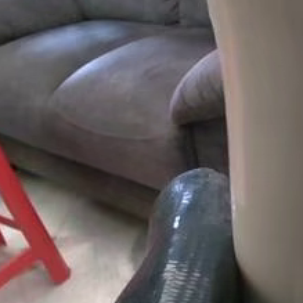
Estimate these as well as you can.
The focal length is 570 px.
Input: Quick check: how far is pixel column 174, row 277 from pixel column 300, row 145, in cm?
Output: Roughly 2.2 cm.
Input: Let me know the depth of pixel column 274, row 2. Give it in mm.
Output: About 59 mm from the camera.
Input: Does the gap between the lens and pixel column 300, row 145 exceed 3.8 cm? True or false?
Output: true
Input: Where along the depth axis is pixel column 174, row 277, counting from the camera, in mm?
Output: 66 mm, roughly.
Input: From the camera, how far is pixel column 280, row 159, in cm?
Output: It's about 6.1 cm away.
